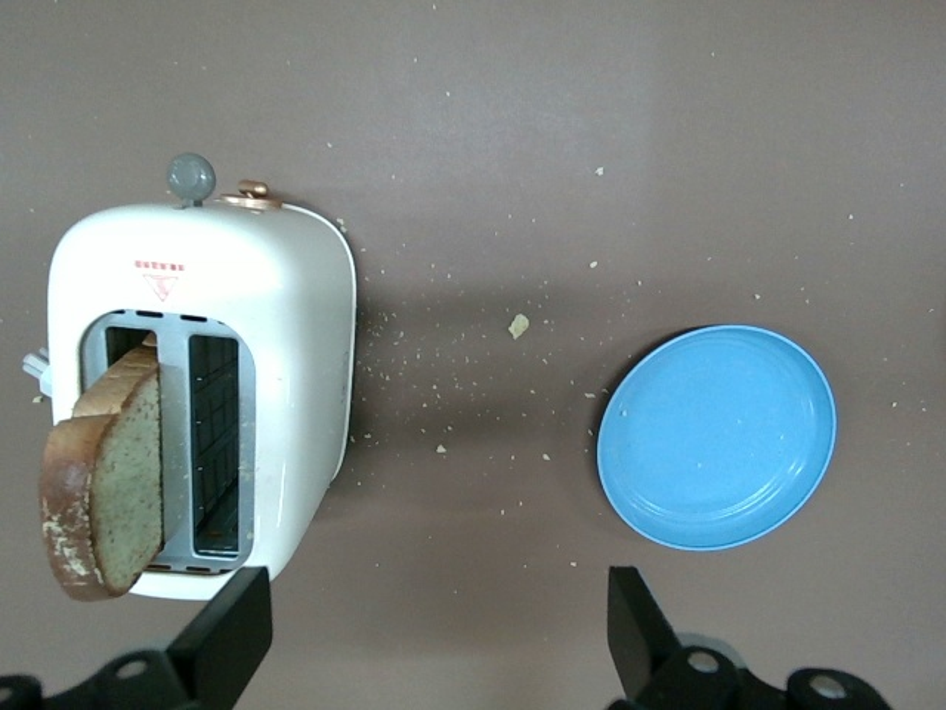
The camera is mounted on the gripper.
Query: If this image is rotated 90 degrees counterclockwise, would the toaster end up above or below the gripper?
Result: below
Query: Tapping the blue plate near column 720, row 428 on its right edge sends it which way, away from the centre or toward the centre of the image?
Result: toward the centre
Query: Counting pixel columns from the left edge, does the blue plate near column 720, row 428 come after the middle column?
Result: yes
